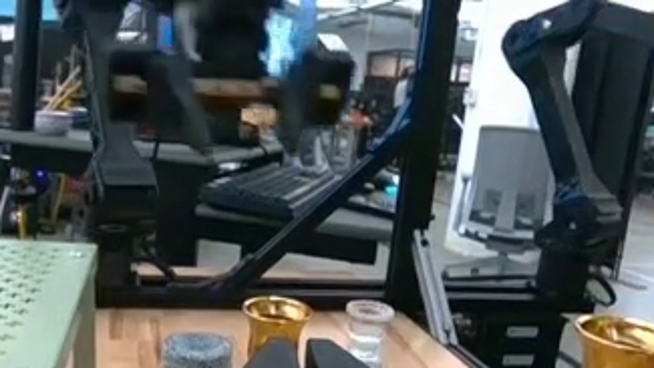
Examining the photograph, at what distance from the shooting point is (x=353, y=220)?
0.991m

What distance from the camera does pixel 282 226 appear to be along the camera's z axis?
3.196 feet

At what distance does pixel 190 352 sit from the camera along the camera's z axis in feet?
1.765

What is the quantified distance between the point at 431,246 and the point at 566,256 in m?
0.217

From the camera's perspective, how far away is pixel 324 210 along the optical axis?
0.897 metres

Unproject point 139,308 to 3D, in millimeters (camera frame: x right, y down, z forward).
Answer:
(-211, 140, 706)

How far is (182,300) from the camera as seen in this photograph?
2.430 feet

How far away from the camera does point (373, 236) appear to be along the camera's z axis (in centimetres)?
95.9

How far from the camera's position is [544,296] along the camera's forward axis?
953mm

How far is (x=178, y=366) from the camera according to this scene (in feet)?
1.749

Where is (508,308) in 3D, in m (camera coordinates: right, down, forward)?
(0.247, 0.174, 0.927)

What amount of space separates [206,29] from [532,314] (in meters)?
0.691

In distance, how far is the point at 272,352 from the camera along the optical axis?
98 millimetres

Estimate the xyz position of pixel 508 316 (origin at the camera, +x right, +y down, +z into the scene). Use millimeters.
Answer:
(249, 186, 930)
